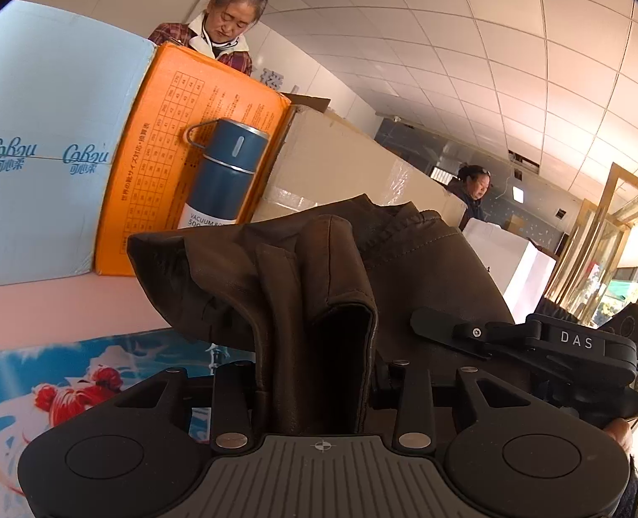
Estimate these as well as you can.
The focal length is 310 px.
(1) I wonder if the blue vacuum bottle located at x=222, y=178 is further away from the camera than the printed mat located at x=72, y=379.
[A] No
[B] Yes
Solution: B
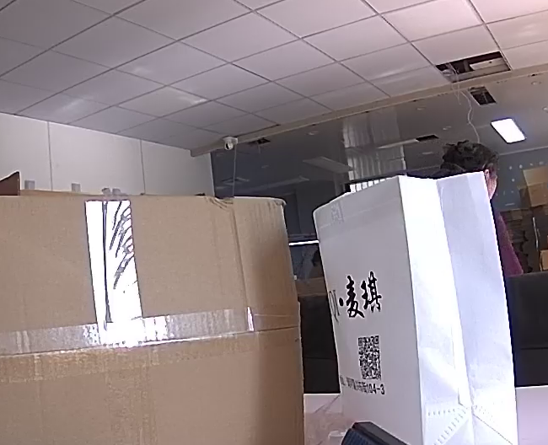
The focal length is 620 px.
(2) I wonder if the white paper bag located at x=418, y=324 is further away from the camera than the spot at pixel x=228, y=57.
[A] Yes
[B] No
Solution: B
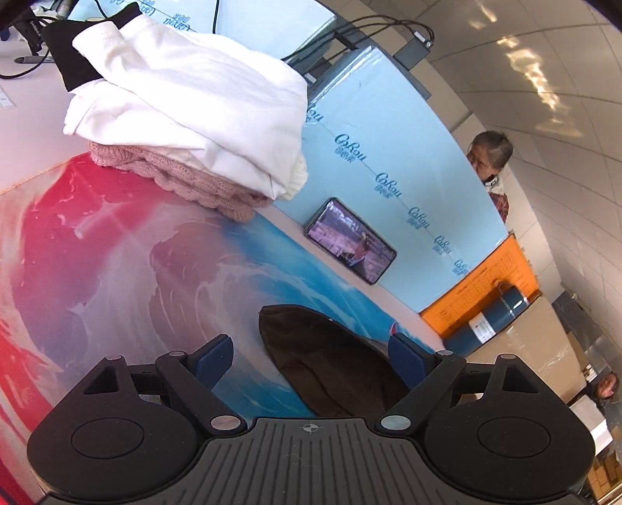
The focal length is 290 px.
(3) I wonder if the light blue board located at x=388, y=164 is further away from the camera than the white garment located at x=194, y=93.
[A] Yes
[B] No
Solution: A
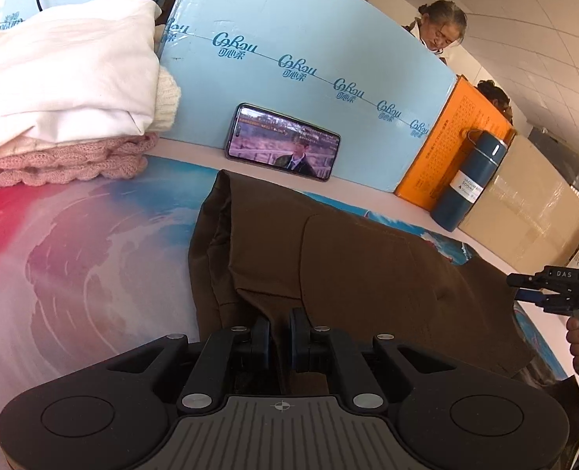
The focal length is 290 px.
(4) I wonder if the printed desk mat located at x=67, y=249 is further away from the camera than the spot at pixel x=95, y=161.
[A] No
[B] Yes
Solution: A
